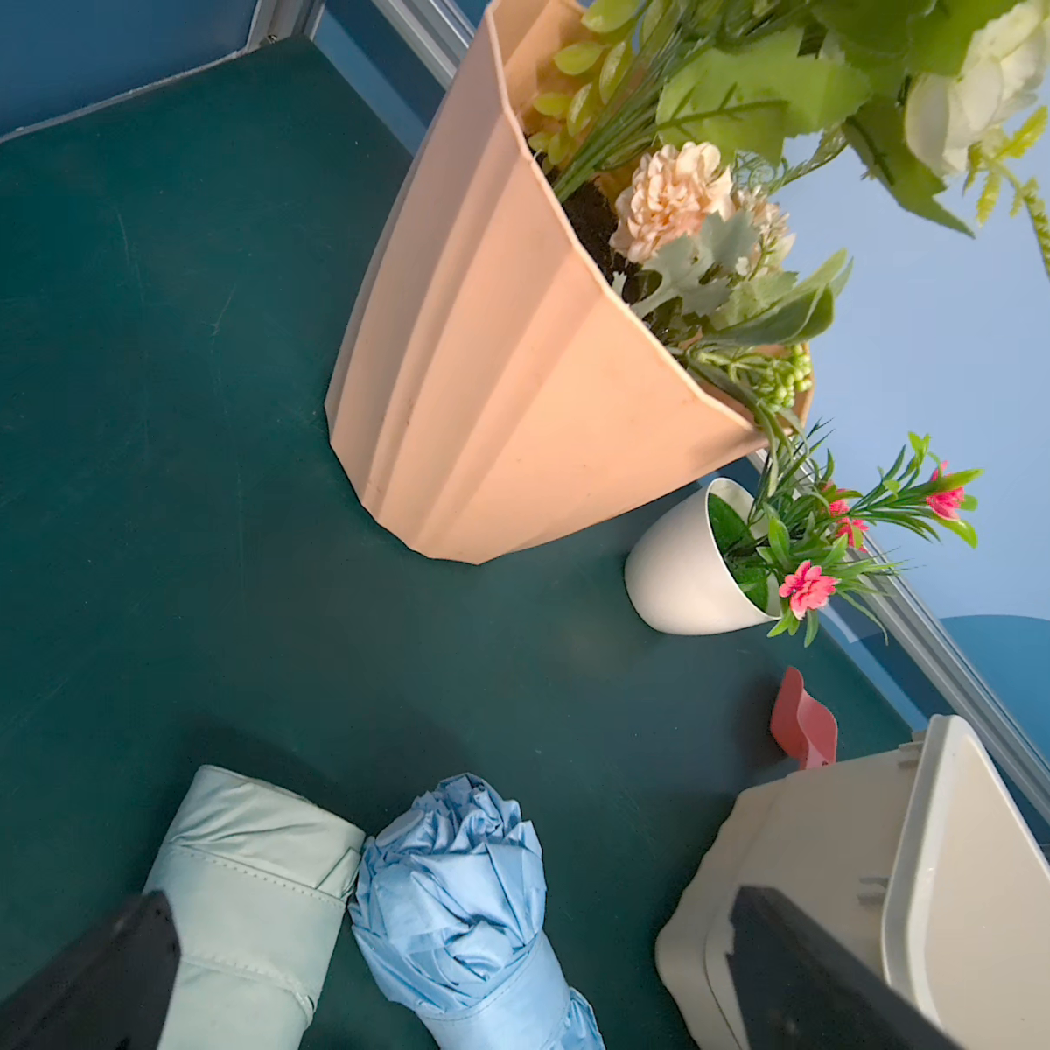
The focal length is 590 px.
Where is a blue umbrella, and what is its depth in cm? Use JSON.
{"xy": [451, 891], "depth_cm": 21.6}
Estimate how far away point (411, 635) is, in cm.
30.6
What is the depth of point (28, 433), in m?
0.233
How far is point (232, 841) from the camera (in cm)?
20.5
